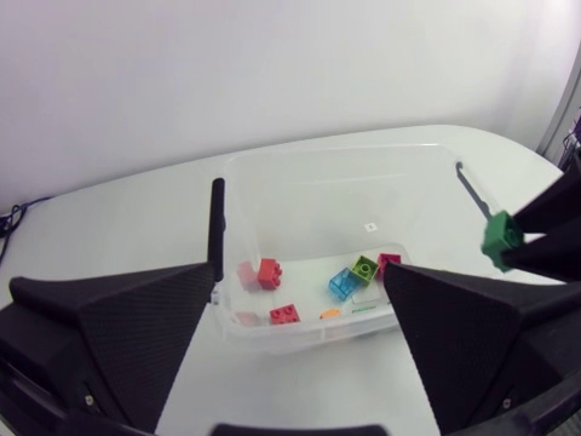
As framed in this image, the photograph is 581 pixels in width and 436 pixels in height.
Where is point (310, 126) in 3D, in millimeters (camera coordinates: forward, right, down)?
(591, 44, -205)

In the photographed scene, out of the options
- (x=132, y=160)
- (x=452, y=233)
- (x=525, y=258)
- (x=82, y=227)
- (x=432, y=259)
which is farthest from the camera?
(x=132, y=160)

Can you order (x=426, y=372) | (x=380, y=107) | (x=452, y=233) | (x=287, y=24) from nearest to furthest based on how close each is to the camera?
(x=426, y=372), (x=452, y=233), (x=287, y=24), (x=380, y=107)

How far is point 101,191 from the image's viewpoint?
0.495 m

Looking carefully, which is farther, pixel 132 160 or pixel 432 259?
pixel 132 160

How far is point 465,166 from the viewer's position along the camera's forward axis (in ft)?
0.914

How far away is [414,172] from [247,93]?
13.77 inches

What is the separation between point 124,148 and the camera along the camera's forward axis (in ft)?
1.599

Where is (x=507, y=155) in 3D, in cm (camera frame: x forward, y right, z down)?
(58.9, 62.1, -16.6)

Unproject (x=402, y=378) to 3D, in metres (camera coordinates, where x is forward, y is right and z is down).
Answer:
(0.282, 0.137, 0.204)

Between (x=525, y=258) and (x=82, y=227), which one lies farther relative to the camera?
(x=82, y=227)

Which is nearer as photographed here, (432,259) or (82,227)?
(432,259)

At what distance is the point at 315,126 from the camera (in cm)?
59.4

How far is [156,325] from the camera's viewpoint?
0.218 ft

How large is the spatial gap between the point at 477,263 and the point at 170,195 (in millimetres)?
509

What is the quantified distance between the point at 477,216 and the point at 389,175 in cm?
11.9

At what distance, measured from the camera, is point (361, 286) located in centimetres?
36.4

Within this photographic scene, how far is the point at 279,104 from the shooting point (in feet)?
1.735

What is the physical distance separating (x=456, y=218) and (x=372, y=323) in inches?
8.14

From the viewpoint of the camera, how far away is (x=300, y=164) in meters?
0.288

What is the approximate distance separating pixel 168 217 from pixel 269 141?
276mm

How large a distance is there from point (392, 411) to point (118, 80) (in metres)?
0.659

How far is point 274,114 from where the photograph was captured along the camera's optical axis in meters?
0.543
